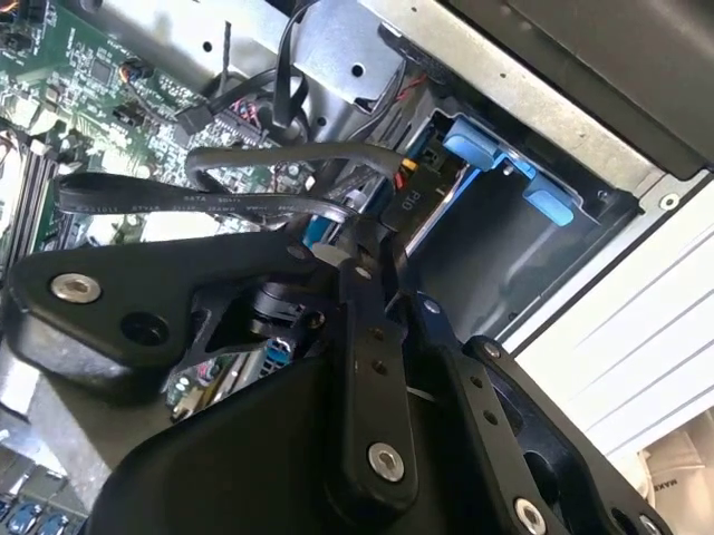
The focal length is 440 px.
**distance from camera to pixel (484,324), in cm?**
Approximately 18.2 cm.

**Seen from the camera, which is farther off, pixel (398,385) or pixel (494,74)?**
Pixel (494,74) sits farther back.

**Of pixel (213,260) and pixel (231,145), which is a longer way from the camera?**
Pixel (231,145) is more distant.

**Which one is more distant from the lens: pixel (444,470) or pixel (517,391)?**
Pixel (517,391).

